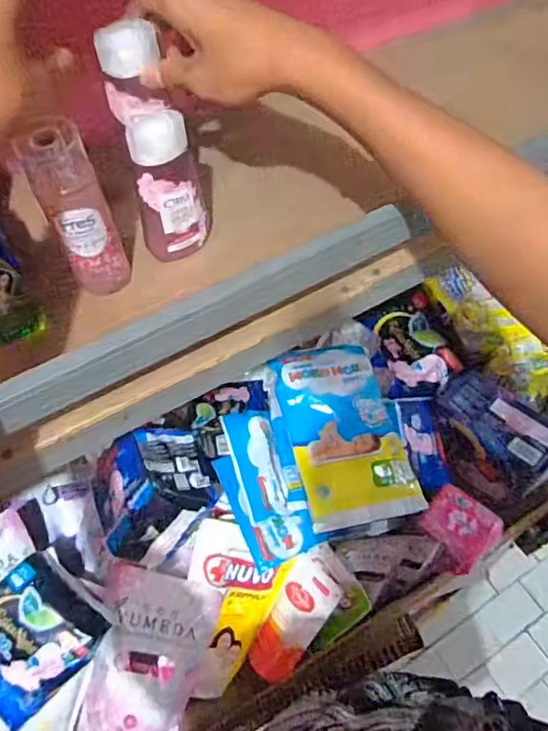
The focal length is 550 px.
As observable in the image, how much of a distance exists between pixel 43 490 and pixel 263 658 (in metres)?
0.363

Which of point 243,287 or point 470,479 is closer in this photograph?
point 243,287

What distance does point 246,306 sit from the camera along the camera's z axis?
420mm

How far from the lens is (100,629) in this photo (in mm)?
623

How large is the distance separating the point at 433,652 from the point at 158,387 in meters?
1.295

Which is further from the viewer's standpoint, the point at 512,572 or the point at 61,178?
the point at 512,572

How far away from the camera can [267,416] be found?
2.268 ft

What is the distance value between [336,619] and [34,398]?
18.69 inches

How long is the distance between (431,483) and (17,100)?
0.614 m

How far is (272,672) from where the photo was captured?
0.662 m

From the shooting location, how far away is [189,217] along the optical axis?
0.463 metres

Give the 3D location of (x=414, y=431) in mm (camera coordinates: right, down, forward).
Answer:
(186, 86, 721)

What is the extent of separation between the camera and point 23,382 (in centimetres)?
34.4

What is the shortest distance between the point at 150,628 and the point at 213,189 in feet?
1.626

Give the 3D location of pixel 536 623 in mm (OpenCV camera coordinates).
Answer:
(662, 649, 1381)

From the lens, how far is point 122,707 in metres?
0.614

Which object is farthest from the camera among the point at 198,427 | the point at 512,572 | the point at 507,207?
the point at 512,572

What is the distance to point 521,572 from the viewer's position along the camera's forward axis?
141.7 centimetres

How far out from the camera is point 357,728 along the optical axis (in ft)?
1.325

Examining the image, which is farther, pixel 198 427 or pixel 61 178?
pixel 198 427

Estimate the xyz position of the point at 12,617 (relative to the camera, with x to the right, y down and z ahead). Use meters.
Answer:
(-0.279, 0.268, 0.584)

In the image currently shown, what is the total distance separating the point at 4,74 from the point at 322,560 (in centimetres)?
58.3

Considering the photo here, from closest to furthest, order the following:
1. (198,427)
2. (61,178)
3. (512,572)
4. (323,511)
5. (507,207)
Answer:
(507,207)
(61,178)
(323,511)
(198,427)
(512,572)
